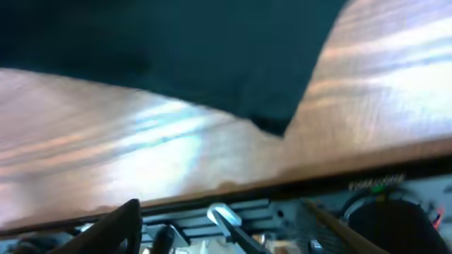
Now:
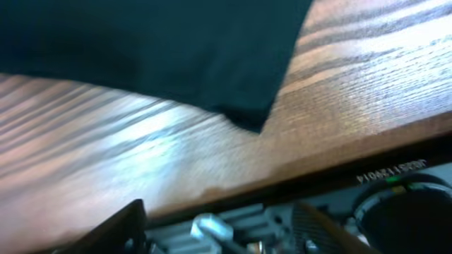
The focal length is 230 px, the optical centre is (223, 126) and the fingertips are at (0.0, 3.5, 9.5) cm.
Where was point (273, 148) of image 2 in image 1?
[283, 153]
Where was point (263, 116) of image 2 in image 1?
[285, 125]
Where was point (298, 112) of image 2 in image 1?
[305, 128]
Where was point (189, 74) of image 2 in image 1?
[222, 87]
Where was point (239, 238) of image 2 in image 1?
[246, 226]
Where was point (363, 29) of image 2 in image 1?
[360, 72]
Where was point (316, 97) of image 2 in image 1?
[320, 118]
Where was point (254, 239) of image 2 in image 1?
[258, 229]
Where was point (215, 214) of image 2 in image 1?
[227, 204]
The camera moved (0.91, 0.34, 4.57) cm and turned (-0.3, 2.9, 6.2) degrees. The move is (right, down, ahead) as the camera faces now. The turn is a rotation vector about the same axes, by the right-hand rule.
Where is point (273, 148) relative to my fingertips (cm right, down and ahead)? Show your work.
Match in image 1: (283, 153)
Lens distortion: small
Corrected for the turn = (283, 153) rotated by (0.3, -2.9, -6.2) degrees = (273, 146)
Disparity in y = 146 - 148 = -2 px, too small to triangulate
Depth by eye ~ 18.5 cm
Right of the camera = (x - centre x) * depth / focal length = (273 - 223) * 18.5 / 230 = 4.0 cm
Down from the camera = (y - centre y) * depth / focal length = (148 - 126) * 18.5 / 230 = 1.8 cm
From the fingertips = (right, down, depth) - fingertips = (4.0, 1.8, 18.5) - (0.0, 3.5, 9.5) = (4.0, -1.7, 9.0) cm
Between the fingers? no
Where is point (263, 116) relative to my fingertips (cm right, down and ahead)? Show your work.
Match in image 1: (285, 125)
Lens distortion: small
Corrected for the turn = (285, 125) rotated by (0.3, -2.9, -6.2) degrees = (272, 118)
Disparity in x = 272 - 263 = 9 px, too small to triangulate
Depth by eye ~ 16.9 cm
Right of the camera = (x - centre x) * depth / focal length = (263 - 223) * 16.9 / 230 = 2.9 cm
Down from the camera = (y - centre y) * depth / focal length = (116 - 126) * 16.9 / 230 = -0.7 cm
From the fingertips = (right, down, depth) - fingertips = (2.9, -0.7, 16.9) - (0.0, 3.5, 9.5) = (2.9, -4.2, 7.4) cm
Between the fingers? no
